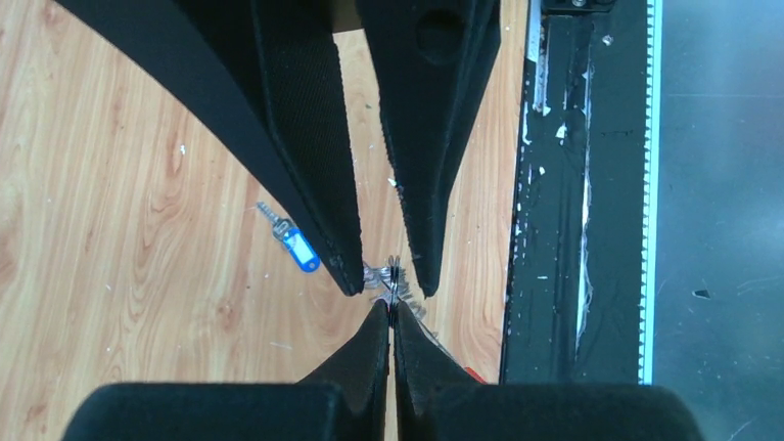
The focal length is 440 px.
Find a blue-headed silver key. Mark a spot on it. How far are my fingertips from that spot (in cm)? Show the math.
Where the fingertips would meet: at (391, 305), depth ≈ 14.9 cm
Blue-headed silver key: at (287, 234), depth ≈ 44.4 cm
Forward = object depth - fingertip depth = 44.4 - 14.9 = 29.5 cm
Right of the fingertips ≈ -10.5 cm
Down from the fingertips ≈ -3.4 cm
Distance = √(forward² + right² + down²) = √(29.5² + (-10.5)² + (-3.4)²) = 31.5 cm
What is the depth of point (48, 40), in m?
0.52
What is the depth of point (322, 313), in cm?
43.4
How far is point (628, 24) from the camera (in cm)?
44.1
